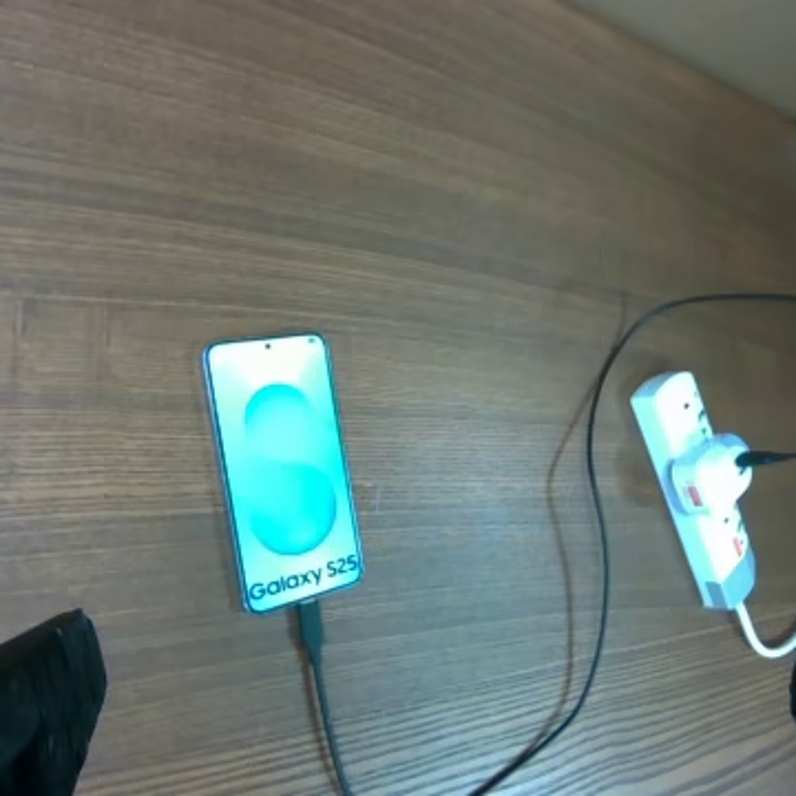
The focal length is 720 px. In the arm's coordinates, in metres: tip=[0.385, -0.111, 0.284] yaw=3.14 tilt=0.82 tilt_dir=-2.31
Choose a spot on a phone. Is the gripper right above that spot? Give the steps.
Phone: pixel (268, 374)
Going straight down, the gripper lands at: (90, 528)
Error right in the picture ≈ 0.081 m
Error up in the picture ≈ 0.079 m
Picture right, in the arm's axes = (cos(yaw), sin(yaw)) = (cos(3.14), sin(3.14)) = (-1.000, 0.002)
Picture up, in the arm's axes = (-sin(yaw), cos(yaw)) = (-0.002, -1.000)
Move = error right * picture right + error up * picture up = 0.081 * (-1.000, 0.002) + 0.079 * (-0.002, -1.000) = (-0.081, -0.079) m
New position = tip + move = (0.385, -0.111) + (-0.081, -0.079) = (0.304, -0.190) m
Distance to move = sqrt((-0.081)^2 + (-0.079)^2) = 0.113 m
Lined up (within 0.02 m)? 0.113 >= 0.02, so no
